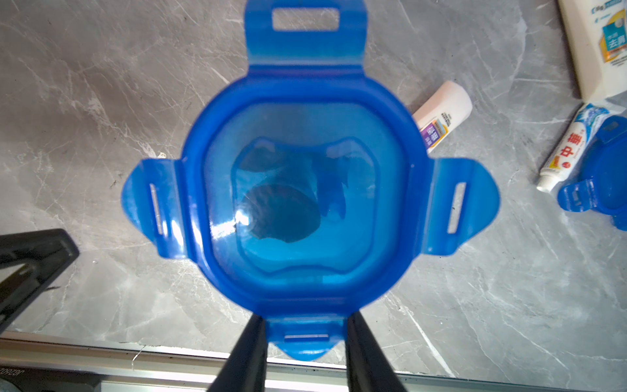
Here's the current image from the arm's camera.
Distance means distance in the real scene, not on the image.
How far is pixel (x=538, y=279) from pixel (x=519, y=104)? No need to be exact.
0.19m

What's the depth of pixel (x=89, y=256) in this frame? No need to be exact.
0.22m

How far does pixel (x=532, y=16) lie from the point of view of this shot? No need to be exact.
0.21m

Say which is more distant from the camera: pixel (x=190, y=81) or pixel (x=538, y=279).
pixel (x=538, y=279)

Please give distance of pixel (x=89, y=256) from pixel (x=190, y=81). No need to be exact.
0.19m

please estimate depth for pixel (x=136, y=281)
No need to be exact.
0.23m

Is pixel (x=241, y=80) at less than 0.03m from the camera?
nope

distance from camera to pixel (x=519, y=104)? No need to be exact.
0.23m

